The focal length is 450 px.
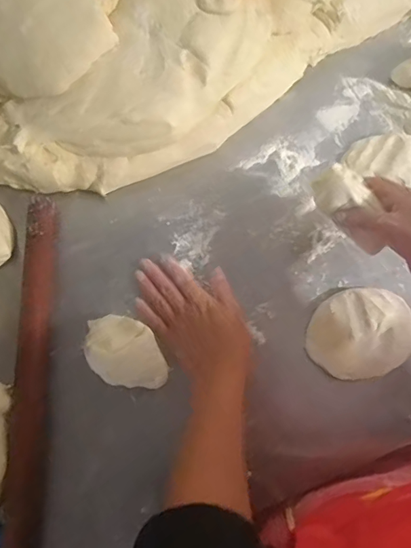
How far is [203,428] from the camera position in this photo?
0.460 m

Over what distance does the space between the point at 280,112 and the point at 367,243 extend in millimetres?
225

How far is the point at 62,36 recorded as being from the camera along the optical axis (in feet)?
1.537

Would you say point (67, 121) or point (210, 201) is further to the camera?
point (210, 201)

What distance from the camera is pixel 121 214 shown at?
54.5cm

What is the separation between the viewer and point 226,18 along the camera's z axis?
482 mm

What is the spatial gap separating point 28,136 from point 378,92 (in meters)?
0.447

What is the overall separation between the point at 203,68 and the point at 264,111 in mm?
121

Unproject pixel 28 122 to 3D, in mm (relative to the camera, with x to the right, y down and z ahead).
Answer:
(-201, -172, 493)

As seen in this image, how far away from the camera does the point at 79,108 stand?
1.601 ft

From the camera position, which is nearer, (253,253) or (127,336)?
(127,336)

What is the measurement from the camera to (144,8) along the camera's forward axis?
0.486 meters

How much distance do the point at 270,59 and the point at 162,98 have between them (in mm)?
155

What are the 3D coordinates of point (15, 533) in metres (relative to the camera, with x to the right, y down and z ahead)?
(-0.188, 0.254, 0.463)

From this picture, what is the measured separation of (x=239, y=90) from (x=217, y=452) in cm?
39.4

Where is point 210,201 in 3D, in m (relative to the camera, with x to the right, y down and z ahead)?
(0.006, -0.090, 0.555)

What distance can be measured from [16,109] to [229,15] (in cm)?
26.5

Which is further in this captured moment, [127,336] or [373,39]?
[373,39]

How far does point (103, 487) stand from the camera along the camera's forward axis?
49.1cm

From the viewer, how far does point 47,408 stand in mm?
496

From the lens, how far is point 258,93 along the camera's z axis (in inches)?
21.43
